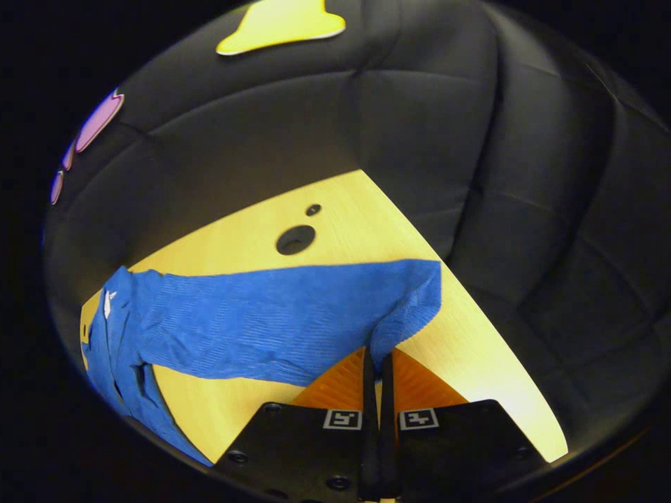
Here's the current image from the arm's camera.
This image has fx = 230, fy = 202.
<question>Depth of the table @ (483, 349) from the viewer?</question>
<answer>about 13.1 cm</answer>
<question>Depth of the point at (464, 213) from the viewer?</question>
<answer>about 54.1 cm</answer>
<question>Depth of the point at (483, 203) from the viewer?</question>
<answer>about 45.7 cm</answer>
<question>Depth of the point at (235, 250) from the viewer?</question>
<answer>about 28.2 cm</answer>
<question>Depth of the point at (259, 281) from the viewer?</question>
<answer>about 23.4 cm</answer>
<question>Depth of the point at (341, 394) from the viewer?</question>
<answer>about 8.4 cm</answer>
